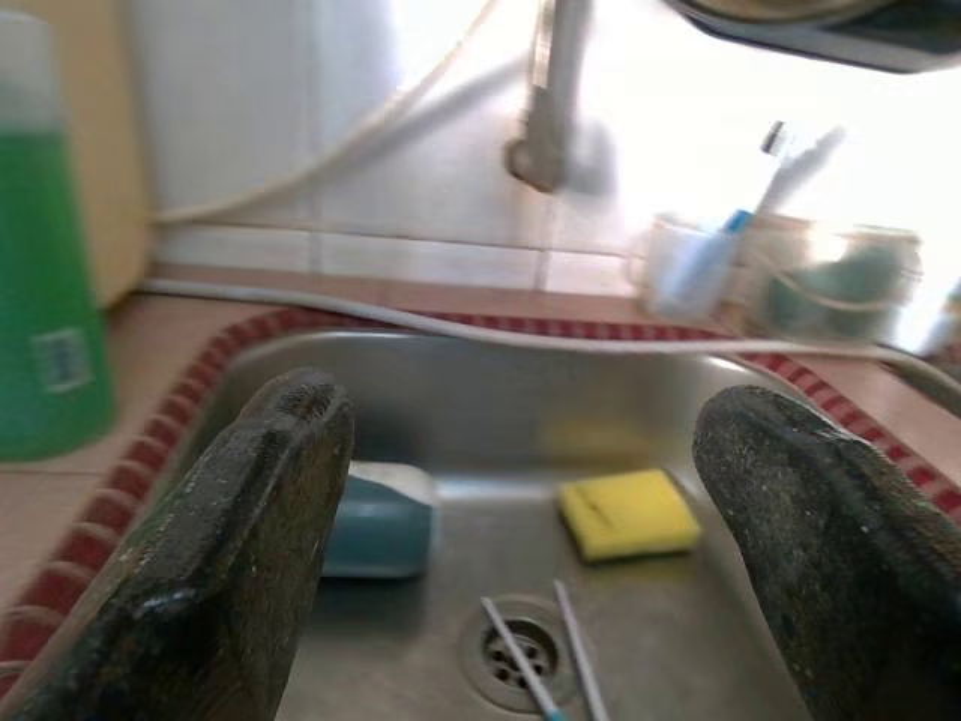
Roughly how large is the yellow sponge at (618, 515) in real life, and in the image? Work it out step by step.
Real span ≈ 9.7 cm
Endpoints: (567, 522), (686, 507)
Apparent span = √((686 − 567)² + (522 − 507)²) = 120 px
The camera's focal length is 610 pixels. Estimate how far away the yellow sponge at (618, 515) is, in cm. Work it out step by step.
Depth = focal length × real span ÷ apparent span = 610 × 9.7 ÷ 120 = 49.3 cm
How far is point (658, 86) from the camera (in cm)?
46.5
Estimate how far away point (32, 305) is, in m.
0.235
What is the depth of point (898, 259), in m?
0.447
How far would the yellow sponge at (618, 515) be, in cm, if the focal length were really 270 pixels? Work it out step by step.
Depth = focal length × real span ÷ apparent span = 270 × 9.7 ÷ 120 = 21.8 cm
